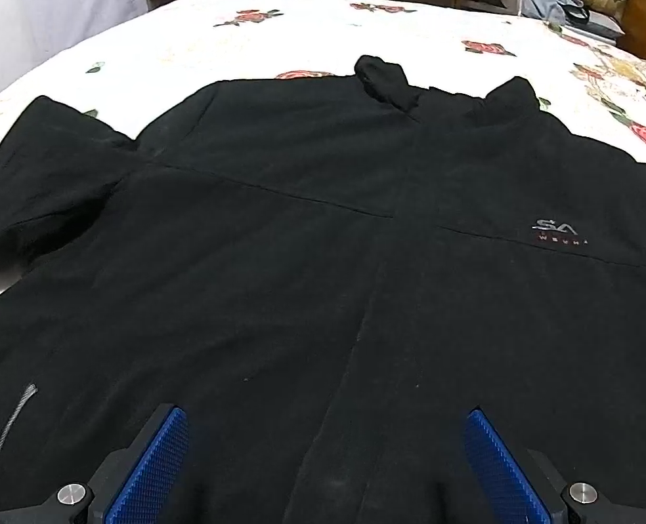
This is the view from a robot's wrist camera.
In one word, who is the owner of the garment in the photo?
Unknown

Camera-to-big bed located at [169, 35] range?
674 millimeters.

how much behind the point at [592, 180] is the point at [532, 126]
42 millimeters.

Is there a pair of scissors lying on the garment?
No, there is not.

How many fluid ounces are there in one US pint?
There are 16 US fluid ounces in one US pint.

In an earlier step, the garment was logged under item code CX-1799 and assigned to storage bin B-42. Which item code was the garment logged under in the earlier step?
Item code CX-1799

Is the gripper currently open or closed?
The gripper is open, with its two fingers spread well apart.

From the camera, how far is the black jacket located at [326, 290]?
209 millimeters.

